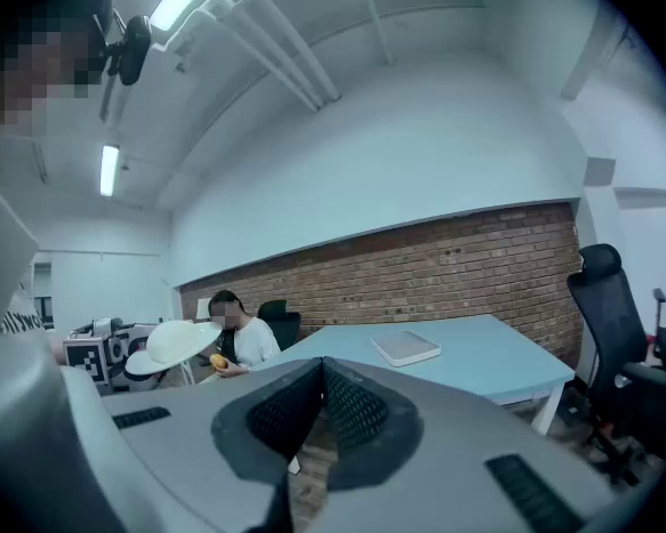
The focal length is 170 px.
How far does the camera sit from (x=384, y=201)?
1110 millimetres

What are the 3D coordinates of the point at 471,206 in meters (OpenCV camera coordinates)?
(0.852, -0.375, 0.878)

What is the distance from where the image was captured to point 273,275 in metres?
1.69

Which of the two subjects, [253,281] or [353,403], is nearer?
[353,403]

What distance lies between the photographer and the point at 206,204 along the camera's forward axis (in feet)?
6.92

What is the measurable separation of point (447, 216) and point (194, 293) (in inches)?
143.90

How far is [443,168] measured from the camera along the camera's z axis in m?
0.94

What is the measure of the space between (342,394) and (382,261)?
4.012ft

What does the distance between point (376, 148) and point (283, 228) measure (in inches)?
38.87

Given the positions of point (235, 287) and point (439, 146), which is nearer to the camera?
point (439, 146)

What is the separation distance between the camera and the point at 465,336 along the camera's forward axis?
70.0 cm

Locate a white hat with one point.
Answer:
(177, 341)

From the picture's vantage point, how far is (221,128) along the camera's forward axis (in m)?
1.56

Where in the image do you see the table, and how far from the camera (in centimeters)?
(475,362), 46.8 centimeters

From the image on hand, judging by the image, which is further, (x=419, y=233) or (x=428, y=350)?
(x=419, y=233)

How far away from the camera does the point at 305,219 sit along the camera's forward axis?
53.79 inches

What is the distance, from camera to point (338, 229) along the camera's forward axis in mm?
1246

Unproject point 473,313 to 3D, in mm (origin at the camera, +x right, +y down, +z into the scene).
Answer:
(943, 308, 957)

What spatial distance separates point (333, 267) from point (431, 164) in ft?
3.43
